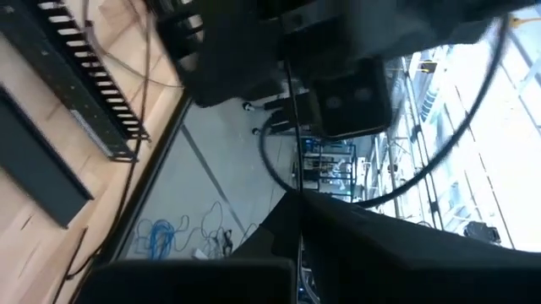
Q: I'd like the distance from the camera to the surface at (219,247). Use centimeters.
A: Roughly 303.0 centimeters.
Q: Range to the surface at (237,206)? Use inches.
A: That's 139.5 inches.
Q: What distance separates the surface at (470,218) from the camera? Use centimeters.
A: Maybe 343.0 centimeters.
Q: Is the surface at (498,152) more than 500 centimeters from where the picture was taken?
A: Nope
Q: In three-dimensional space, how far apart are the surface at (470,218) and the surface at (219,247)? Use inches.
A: Close to 123.2 inches.
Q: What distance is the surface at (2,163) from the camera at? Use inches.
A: Approximately 10.9 inches.
